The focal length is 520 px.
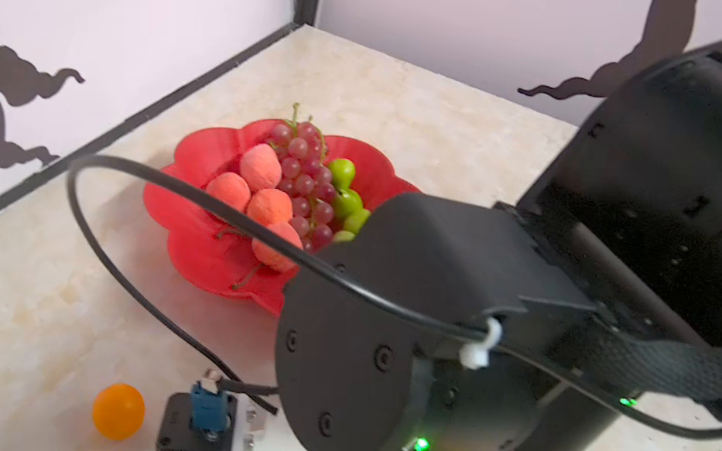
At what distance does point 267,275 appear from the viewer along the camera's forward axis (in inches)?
17.63

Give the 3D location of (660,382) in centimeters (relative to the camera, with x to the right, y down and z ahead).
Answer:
(7.2, 3.8, 14.7)

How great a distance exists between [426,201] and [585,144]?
0.237 feet

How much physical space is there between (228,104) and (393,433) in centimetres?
58.1

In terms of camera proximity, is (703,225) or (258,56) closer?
(703,225)

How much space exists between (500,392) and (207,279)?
290 millimetres

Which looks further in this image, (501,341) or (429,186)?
(429,186)

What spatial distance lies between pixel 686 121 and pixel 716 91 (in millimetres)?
11

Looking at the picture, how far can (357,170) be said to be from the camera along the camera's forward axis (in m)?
0.54

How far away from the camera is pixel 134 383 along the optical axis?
34.0cm

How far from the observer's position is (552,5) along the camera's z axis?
81.8 cm

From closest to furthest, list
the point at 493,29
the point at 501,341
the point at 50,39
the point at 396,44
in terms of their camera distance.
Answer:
1. the point at 501,341
2. the point at 50,39
3. the point at 493,29
4. the point at 396,44

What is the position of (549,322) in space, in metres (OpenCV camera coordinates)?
(0.043, 0.022, 0.136)

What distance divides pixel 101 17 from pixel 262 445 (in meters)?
0.50

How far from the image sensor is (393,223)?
0.460ft

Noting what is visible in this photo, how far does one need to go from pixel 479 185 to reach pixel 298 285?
508 millimetres

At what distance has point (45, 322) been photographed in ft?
1.16

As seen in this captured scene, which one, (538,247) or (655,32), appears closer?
(538,247)

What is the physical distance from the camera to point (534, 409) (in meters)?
0.16

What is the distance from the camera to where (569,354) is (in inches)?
5.88

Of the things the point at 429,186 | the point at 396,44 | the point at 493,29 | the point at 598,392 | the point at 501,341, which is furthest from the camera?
the point at 396,44

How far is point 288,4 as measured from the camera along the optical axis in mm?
905

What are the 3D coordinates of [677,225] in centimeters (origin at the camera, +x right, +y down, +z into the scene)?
(8.4, 0.1, 16.4)
